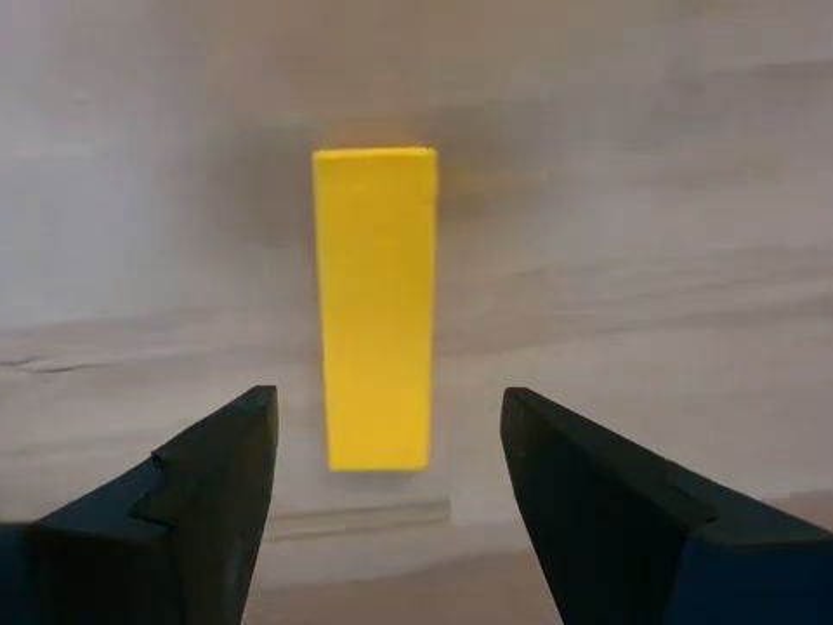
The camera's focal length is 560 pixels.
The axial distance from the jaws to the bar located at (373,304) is 4cm.
